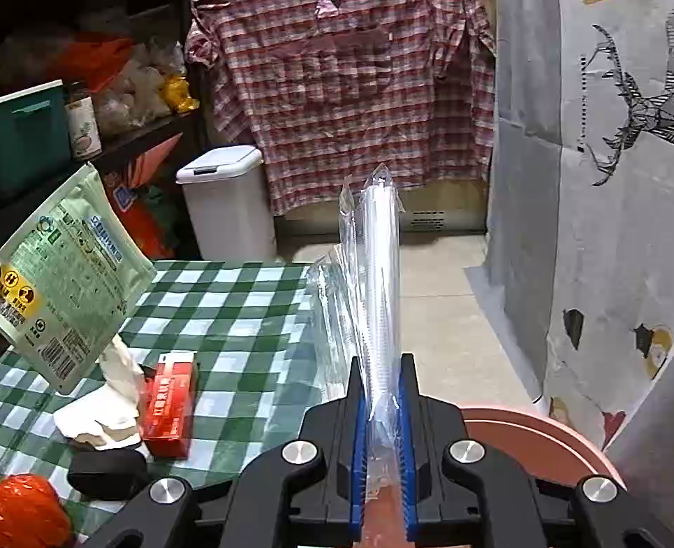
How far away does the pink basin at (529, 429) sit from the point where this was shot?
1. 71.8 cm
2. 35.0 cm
2. 35.0 cm

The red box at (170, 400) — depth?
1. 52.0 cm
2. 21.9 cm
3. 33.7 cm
3. 33.7 cm

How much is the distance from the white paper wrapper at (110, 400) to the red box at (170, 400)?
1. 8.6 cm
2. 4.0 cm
1. 8.6 cm

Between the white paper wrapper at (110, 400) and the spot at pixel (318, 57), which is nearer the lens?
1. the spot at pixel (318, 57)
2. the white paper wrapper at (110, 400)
2. the white paper wrapper at (110, 400)

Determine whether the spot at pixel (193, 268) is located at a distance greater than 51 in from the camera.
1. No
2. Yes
1. No

